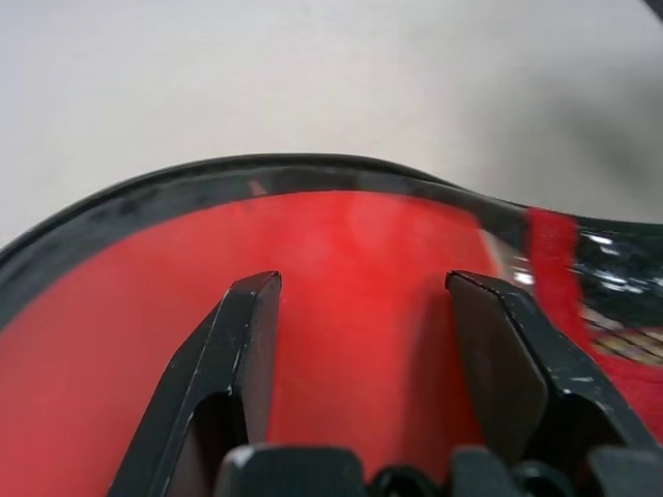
Camera distance of pixel (112, 218)? Answer: 11.8 cm.
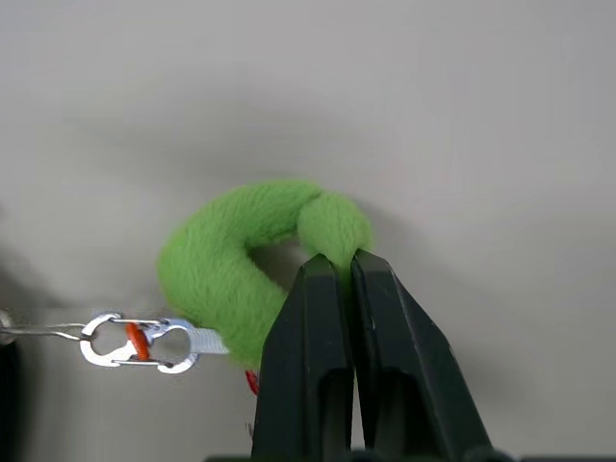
Camera distance of pixel (140, 320)? Answer: 11.9 cm.
